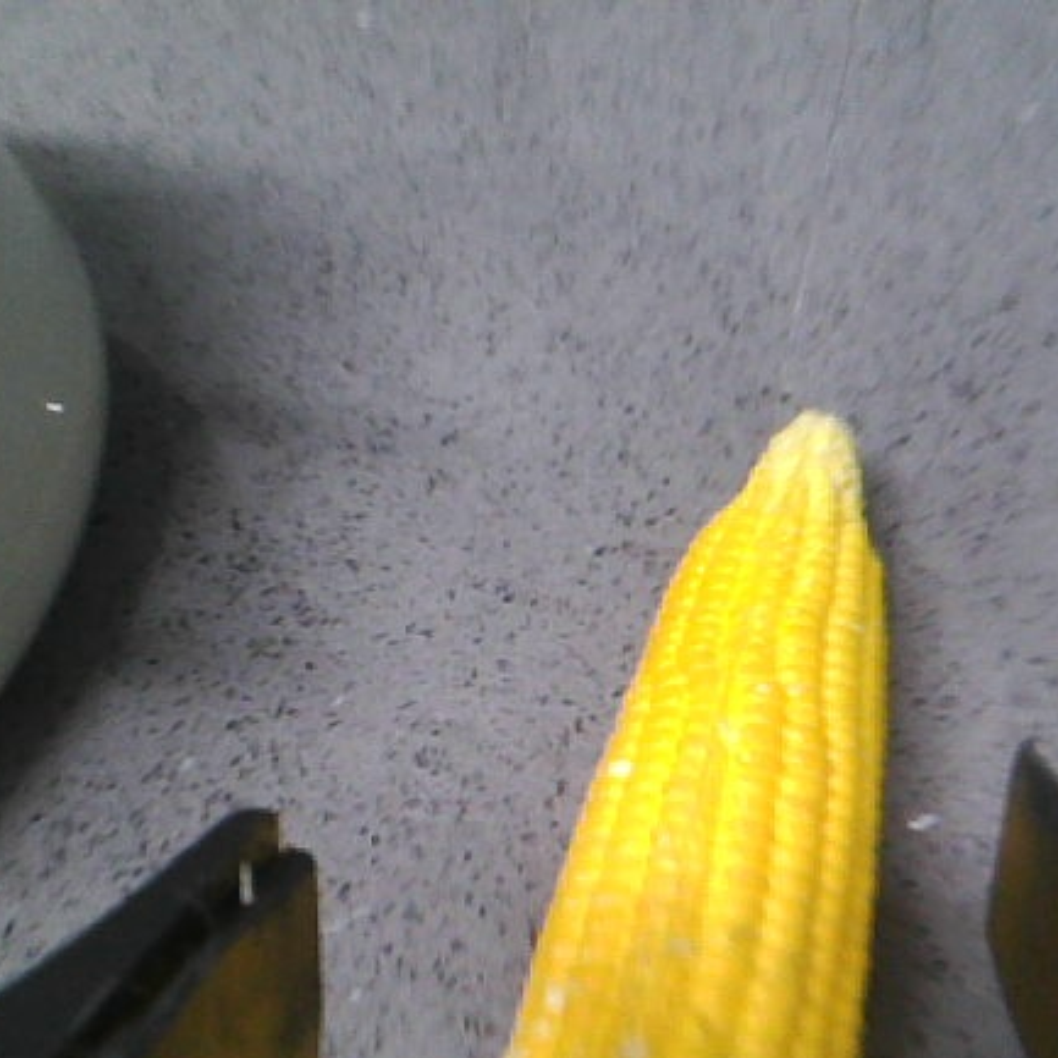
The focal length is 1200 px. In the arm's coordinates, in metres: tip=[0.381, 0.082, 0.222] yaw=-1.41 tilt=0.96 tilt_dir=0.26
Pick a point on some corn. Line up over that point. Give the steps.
Corn: at (714, 858)
Where the gripper would land: (716, 1031)
Gap right in the picture: about 0.001 m
Gap up in the picture: about 0.024 m
Picture right, in the arm's axes = (cos(yaw), sin(yaw)) = (cos(-1.41), sin(-1.41)) = (0.160, -0.987)
Picture up, in the arm's axes = (-sin(yaw), cos(yaw)) = (0.987, 0.160)
Move = gap right * picture right + gap up * picture up = 0.001 * (0.160, -0.987) + 0.024 * (0.987, 0.160) = (0.024, 0.003) m
Target = tip + move = (0.381, 0.082) + (0.024, 0.003) = (0.405, 0.085) m
Distance to move = sqrt(0.024^2 + 0.003^2) = 0.024 m
Already lined up (within 0.02 m)? 0.024 >= 0.02, so no
